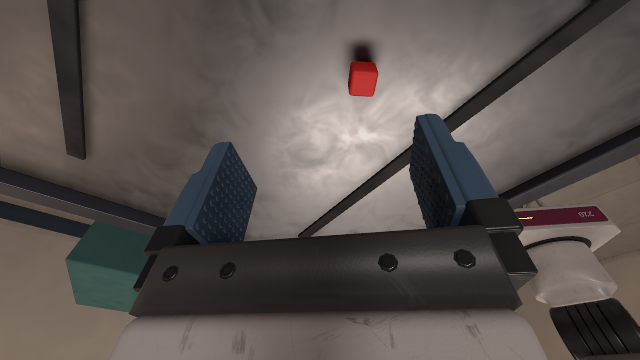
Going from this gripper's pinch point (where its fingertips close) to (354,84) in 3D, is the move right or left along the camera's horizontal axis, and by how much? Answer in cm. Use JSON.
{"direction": "right", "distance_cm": 3.6}

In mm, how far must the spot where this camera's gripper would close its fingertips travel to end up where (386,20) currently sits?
206

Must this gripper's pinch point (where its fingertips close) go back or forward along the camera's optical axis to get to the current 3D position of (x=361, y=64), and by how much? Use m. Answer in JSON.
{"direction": "forward", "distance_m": 0.143}

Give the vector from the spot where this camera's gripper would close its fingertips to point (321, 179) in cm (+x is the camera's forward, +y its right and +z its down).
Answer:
(30.2, 0.0, 1.1)

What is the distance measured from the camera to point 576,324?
0.62 meters

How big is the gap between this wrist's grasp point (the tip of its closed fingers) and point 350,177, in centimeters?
30.1

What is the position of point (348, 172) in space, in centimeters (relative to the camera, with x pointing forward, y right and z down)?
(41.8, 4.9, -1.3)

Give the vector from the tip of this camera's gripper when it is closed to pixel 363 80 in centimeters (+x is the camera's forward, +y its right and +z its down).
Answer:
(13.7, 4.6, -9.8)

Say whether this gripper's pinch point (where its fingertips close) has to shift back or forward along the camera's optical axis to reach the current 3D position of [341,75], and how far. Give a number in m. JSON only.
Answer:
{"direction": "forward", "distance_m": 0.164}

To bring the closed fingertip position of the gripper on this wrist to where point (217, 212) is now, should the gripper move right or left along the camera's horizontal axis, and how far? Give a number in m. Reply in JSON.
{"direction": "left", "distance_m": 0.047}

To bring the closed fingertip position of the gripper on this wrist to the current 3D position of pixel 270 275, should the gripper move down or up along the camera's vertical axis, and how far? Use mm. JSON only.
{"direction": "down", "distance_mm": 37}

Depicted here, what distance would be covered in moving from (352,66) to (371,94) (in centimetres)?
3.8

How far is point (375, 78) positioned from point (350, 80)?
2.7 cm

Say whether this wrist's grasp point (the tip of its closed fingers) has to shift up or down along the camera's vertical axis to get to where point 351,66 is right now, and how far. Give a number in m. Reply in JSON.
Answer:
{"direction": "up", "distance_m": 0.116}

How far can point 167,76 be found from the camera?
30.2cm

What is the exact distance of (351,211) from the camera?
1.649 feet

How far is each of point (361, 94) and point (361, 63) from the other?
34 mm

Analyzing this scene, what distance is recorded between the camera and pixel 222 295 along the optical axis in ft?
0.20

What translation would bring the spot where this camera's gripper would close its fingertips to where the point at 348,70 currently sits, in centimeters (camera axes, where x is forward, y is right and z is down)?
(15.9, 3.2, -11.9)

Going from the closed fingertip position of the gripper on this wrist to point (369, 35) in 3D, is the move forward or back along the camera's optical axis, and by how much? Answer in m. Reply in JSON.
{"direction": "forward", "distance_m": 0.131}
